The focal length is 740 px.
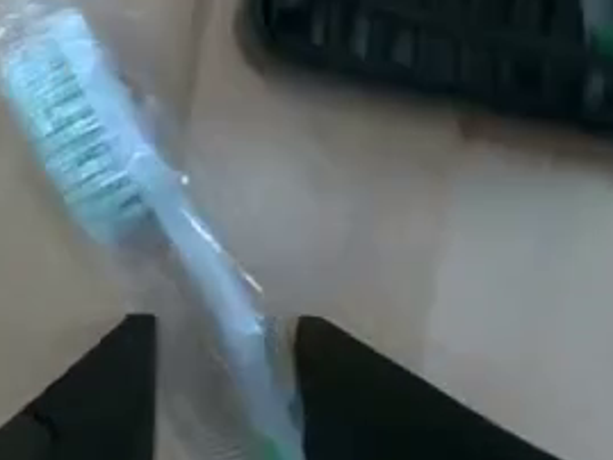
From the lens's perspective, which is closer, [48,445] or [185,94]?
[48,445]

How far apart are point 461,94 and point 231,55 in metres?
0.034

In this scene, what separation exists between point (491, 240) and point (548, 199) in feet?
0.039

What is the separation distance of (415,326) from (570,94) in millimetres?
42

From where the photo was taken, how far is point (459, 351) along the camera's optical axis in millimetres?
126

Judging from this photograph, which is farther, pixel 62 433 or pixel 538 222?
pixel 538 222

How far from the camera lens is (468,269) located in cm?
12.6

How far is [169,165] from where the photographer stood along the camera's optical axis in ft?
0.363

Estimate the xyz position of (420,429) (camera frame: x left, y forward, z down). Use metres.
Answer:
(-0.010, 0.073, 0.019)

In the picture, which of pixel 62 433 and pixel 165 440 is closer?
pixel 62 433

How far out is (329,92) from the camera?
118mm

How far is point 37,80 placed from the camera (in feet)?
0.342

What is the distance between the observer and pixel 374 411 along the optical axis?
7.7 cm

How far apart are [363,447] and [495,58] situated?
0.205 ft

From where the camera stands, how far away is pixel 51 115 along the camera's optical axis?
0.105 meters

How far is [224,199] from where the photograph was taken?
0.114 metres

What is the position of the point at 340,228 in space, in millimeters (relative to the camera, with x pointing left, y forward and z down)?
(-5, 119, 0)
